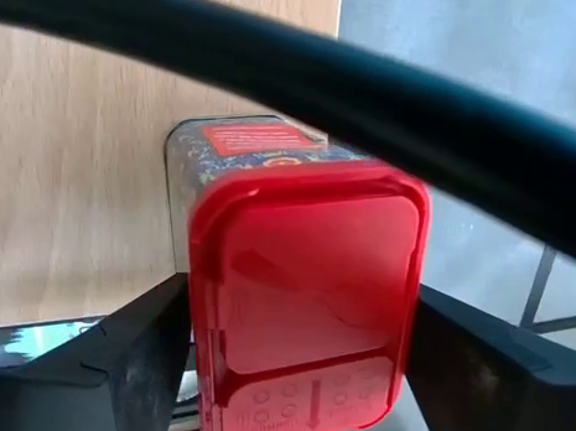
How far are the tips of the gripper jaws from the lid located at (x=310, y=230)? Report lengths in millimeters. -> 43 mm
